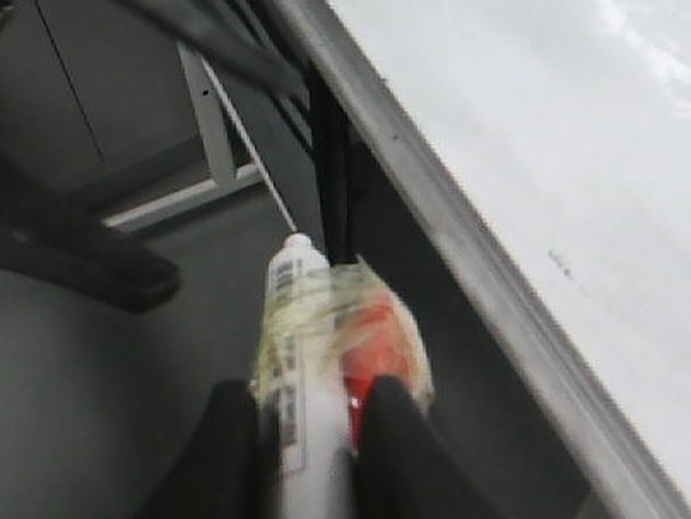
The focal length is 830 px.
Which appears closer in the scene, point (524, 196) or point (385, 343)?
point (385, 343)

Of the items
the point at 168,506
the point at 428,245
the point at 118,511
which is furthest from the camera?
the point at 118,511

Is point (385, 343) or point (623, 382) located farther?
point (623, 382)

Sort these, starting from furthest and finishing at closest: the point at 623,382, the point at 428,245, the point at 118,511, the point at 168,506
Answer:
the point at 118,511
the point at 428,245
the point at 623,382
the point at 168,506

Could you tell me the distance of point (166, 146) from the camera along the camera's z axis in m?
1.276

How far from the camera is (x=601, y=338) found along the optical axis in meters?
0.251

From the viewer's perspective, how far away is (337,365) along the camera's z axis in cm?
11.6

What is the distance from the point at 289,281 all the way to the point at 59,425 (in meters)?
1.175

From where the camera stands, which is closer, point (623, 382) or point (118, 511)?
point (623, 382)

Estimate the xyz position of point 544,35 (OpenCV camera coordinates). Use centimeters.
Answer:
(6.5, -7.3, 27.2)

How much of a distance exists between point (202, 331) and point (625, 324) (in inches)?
42.39

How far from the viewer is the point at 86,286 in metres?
0.153

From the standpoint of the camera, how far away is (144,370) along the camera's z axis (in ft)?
4.100

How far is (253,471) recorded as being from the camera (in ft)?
0.309

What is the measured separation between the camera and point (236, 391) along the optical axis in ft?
0.354

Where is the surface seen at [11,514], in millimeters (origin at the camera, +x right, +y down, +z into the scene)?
(-455, 346, 1152)

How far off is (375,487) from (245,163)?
1.261m

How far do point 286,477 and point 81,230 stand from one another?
7.6 cm

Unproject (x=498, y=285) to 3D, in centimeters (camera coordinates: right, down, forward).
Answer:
(4.9, 0.8, 27.3)

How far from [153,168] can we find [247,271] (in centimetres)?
22.0

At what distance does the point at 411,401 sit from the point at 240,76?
2.54 inches

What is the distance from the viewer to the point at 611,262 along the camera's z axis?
25.1cm

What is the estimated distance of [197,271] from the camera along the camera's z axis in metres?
1.335
